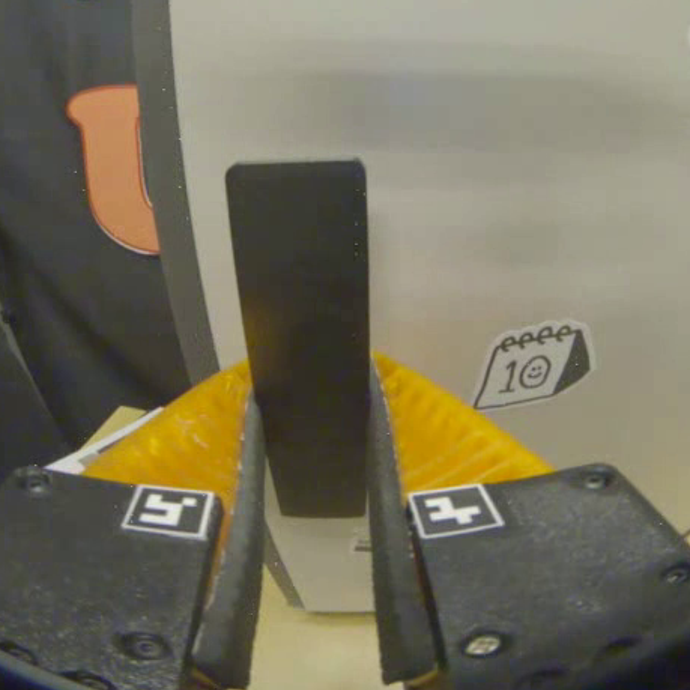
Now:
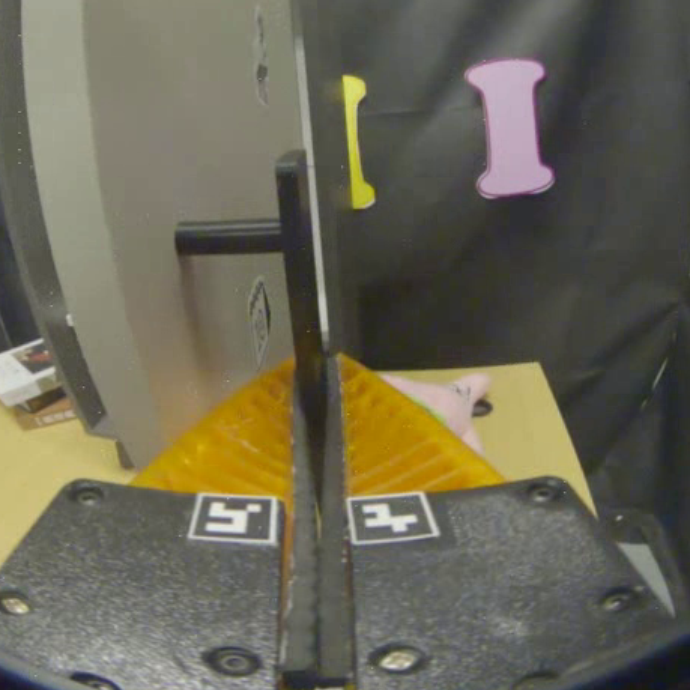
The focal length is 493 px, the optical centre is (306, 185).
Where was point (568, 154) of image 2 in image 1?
hidden
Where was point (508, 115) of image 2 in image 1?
hidden
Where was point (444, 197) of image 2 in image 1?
hidden
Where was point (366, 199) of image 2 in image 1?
hidden
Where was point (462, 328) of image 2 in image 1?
hidden
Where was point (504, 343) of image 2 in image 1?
hidden
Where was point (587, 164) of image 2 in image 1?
out of view
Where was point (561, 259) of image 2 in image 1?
hidden
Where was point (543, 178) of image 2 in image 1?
hidden
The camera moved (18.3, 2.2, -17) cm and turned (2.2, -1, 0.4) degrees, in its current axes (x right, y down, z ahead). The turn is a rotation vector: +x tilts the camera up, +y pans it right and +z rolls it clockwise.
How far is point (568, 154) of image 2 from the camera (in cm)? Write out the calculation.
In image 1: hidden, so can't triangulate
Estimated depth ≈ 89.1 cm
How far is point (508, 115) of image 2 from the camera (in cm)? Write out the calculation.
In image 1: hidden, so can't triangulate
Estimated depth ≈ 88.9 cm
